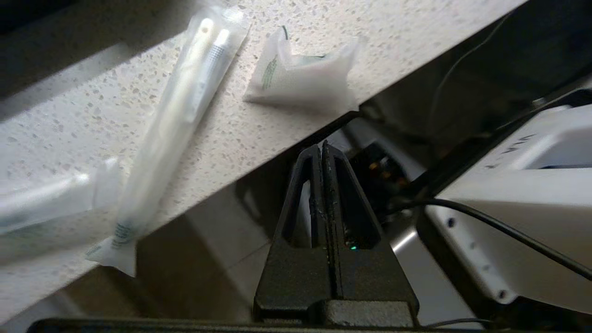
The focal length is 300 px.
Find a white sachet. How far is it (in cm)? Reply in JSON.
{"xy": [303, 83], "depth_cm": 24.9}
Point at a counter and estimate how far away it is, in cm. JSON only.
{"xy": [259, 125], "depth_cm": 24.8}
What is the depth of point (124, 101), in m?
0.224
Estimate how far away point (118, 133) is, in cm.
22.5
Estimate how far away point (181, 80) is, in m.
0.228
